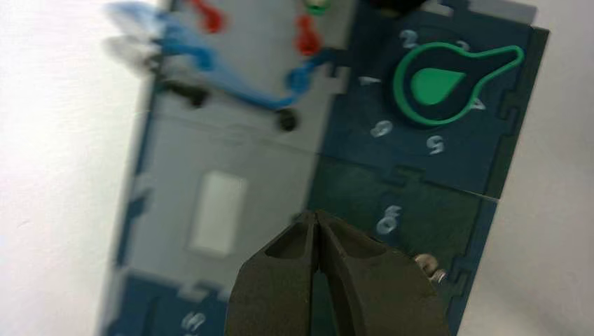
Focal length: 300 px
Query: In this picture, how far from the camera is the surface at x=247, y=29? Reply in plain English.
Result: Maybe 7.0 inches.
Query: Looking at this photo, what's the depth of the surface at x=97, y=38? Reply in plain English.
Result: Approximately 7.3 inches.
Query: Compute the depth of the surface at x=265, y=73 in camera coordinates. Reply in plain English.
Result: Somewhere near 7.1 inches.
